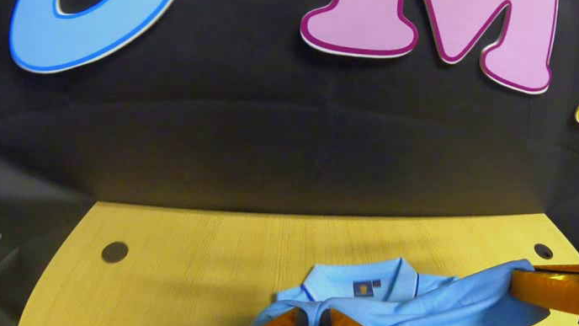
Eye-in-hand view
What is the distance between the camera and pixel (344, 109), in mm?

295 mm

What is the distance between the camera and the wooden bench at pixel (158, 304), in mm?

293 mm

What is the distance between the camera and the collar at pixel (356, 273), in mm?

353 mm

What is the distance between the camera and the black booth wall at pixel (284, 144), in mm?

333 mm

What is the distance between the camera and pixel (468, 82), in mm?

255 mm

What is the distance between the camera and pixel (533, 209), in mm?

437 mm

